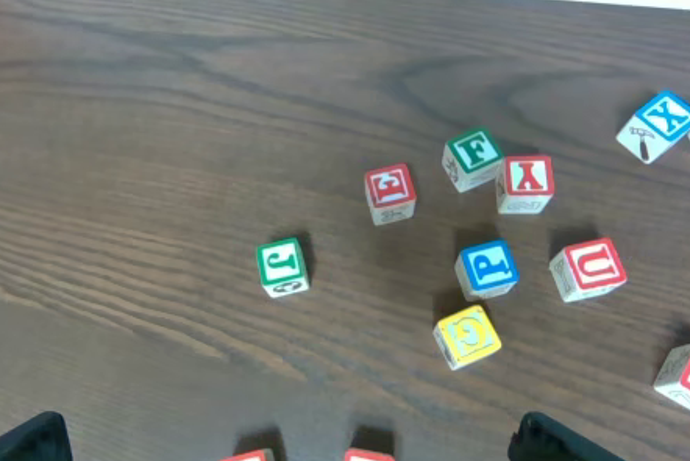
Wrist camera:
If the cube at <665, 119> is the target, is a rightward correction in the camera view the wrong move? No.
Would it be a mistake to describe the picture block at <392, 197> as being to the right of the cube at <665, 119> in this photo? Yes.
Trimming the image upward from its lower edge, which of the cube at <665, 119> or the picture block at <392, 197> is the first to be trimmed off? The picture block.
